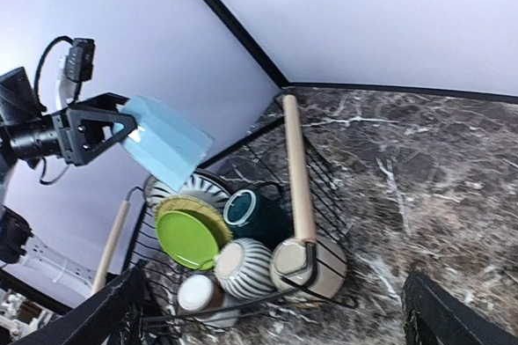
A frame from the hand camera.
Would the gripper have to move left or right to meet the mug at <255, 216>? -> Left
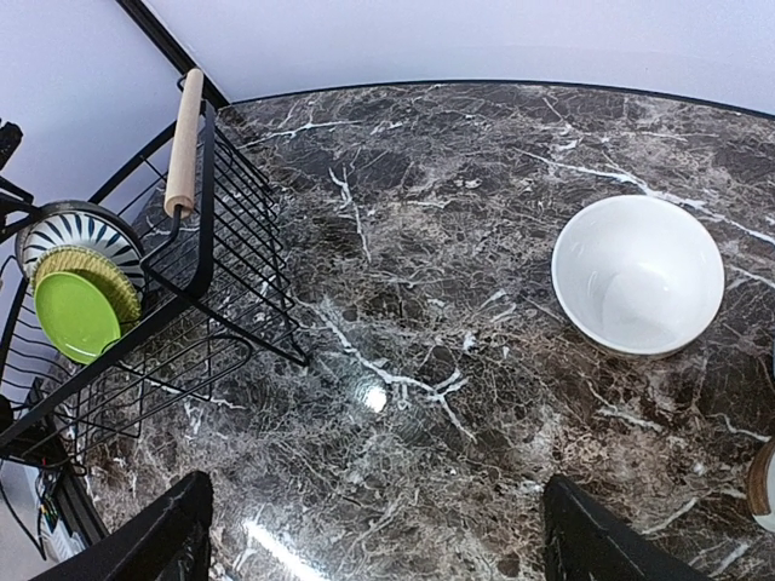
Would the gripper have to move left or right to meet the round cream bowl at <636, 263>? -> Right
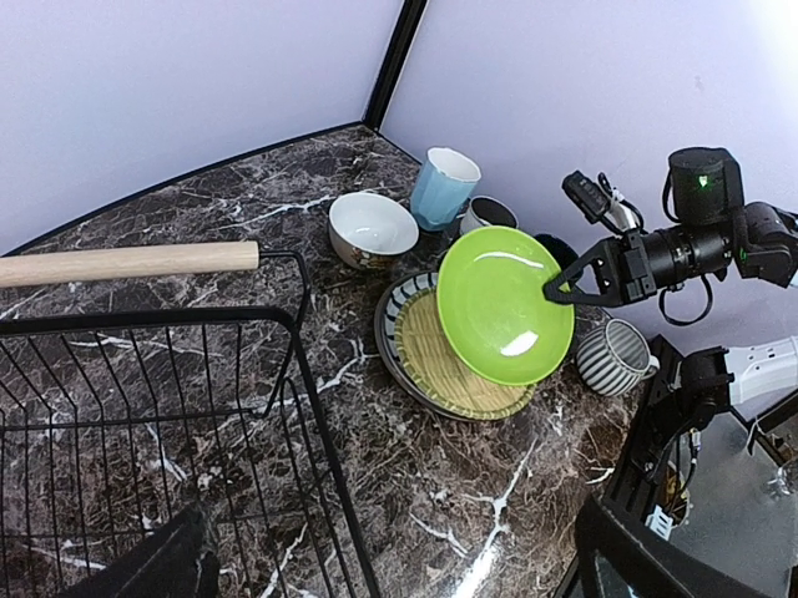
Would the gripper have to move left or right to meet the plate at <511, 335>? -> Right
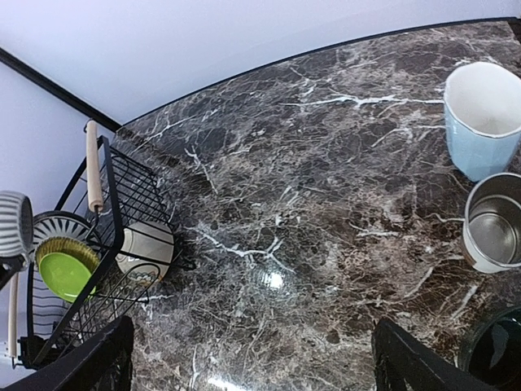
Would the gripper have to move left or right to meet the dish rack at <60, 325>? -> Left
